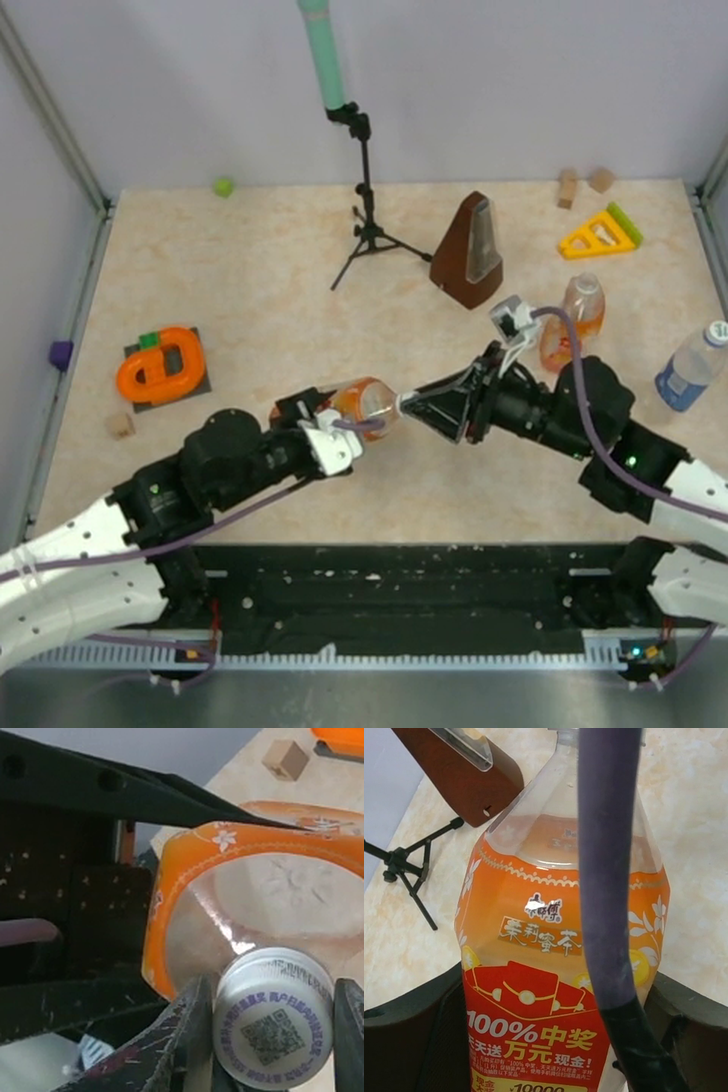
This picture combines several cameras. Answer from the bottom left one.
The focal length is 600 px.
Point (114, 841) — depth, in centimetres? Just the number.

25.4

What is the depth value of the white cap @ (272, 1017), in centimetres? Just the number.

13.4

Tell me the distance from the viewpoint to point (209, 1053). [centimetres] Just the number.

10.0

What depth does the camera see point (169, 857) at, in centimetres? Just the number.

19.9

